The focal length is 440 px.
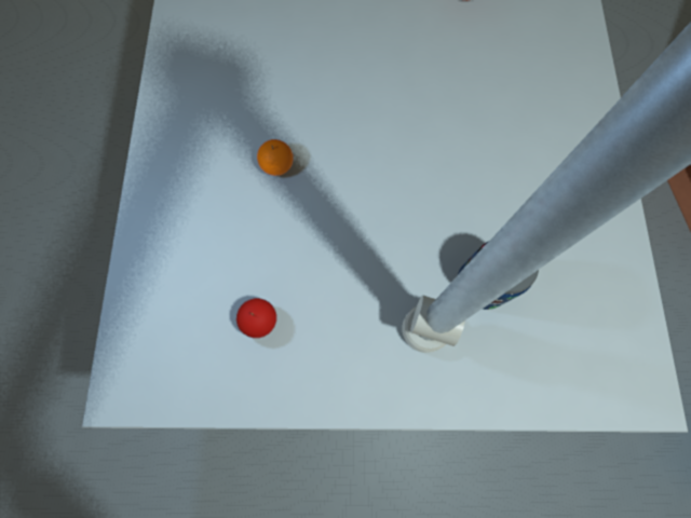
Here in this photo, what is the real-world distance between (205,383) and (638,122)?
64.3 centimetres

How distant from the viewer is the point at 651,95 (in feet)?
0.58

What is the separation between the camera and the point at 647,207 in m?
1.48

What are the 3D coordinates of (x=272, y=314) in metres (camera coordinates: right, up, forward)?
(-0.109, -0.084, 0.664)

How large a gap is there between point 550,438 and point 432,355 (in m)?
0.81

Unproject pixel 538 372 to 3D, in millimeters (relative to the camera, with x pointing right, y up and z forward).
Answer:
(301, -178, 689)

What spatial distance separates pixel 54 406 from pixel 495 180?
1325 mm

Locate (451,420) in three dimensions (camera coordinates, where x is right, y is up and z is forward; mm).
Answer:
(160, -243, 667)

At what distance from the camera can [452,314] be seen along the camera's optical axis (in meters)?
0.50

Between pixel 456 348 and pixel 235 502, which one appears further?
pixel 235 502

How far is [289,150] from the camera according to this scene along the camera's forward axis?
74.6cm

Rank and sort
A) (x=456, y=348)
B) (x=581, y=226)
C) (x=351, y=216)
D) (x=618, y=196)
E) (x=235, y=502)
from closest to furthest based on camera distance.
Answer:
(x=618, y=196) < (x=581, y=226) < (x=456, y=348) < (x=351, y=216) < (x=235, y=502)

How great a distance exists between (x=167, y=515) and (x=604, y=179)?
1361mm

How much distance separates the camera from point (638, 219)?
768mm

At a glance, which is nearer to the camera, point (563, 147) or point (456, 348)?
point (456, 348)

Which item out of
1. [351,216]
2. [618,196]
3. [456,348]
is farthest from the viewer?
[351,216]

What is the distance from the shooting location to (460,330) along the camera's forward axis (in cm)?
58.4

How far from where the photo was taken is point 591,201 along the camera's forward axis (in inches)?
9.19

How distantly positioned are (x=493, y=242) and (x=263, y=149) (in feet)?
1.61

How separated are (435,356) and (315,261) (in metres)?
0.24

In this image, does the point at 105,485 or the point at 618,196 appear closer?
the point at 618,196

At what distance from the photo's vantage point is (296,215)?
758mm

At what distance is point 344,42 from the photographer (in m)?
0.86
